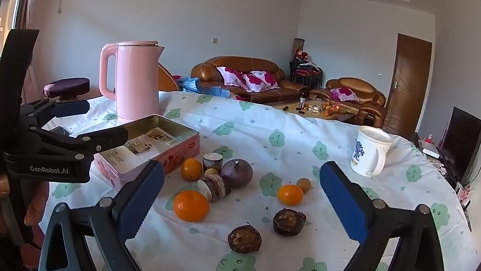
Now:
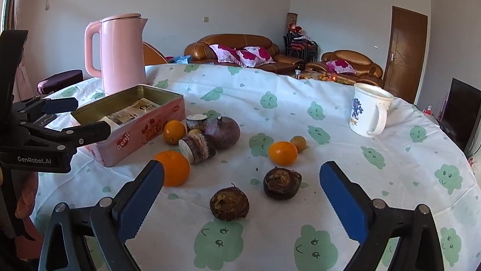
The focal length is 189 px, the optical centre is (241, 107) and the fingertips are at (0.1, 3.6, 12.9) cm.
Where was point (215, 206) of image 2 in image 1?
[233, 242]
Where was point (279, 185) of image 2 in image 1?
[287, 225]
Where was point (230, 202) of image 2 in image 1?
[247, 239]
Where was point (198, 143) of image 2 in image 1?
[217, 184]
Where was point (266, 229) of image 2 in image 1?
[275, 260]
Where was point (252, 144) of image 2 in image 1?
[263, 184]
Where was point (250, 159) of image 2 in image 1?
[261, 198]
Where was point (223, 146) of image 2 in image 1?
[237, 186]
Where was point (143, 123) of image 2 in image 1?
[162, 159]
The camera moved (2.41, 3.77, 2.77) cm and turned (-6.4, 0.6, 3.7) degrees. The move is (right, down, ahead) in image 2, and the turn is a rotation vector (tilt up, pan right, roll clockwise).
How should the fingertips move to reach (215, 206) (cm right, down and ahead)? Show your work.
Match in image 1: (233, 242)
Lens distortion: too large to triangulate
Depth by eye: about 16.5 cm
Right of the camera: about -2.6 cm
Down from the camera: about 9.6 cm
From the fingertips = (right, down, depth) - fingertips = (-2.6, 9.6, 16.5) - (0.1, 3.6, 12.9) = (-2.7, 6.0, 3.6) cm
Would the fingertips close on that exact spot? no
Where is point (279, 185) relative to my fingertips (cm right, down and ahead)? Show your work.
Match in image 1: (287, 225)
Lens distortion: too large to triangulate
Depth by eye: about 18.9 cm
Right of the camera: about 4.1 cm
Down from the camera: about 8.4 cm
From the fingertips = (right, down, depth) - fingertips = (4.1, 8.4, 18.9) - (0.1, 3.6, 12.9) = (4.0, 4.8, 6.0) cm
Would the fingertips close on that exact spot? no
